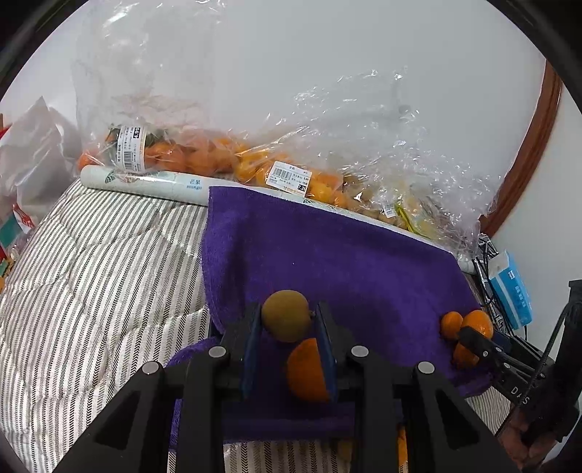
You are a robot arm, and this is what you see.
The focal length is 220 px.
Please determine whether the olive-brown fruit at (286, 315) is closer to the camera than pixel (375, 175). yes
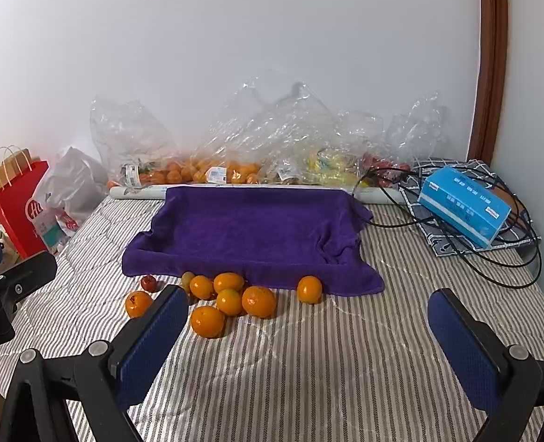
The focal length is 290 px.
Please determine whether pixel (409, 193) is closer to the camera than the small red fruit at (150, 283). no
